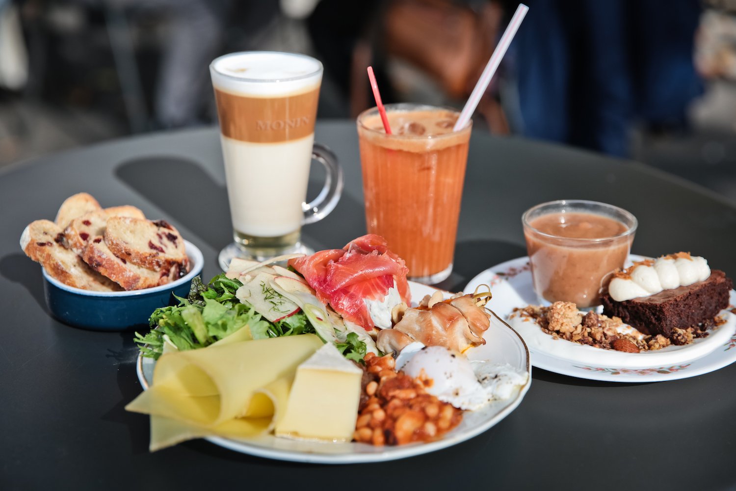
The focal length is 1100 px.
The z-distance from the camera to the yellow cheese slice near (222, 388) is 62.3cm.
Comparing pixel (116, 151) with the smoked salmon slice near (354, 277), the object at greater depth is pixel (116, 151).
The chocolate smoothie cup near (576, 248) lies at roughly 78.2cm from the camera.
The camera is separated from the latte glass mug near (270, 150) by 85.2cm.
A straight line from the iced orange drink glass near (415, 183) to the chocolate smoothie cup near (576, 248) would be 13.3cm long.
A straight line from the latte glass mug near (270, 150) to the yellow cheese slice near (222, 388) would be 27.6cm long.
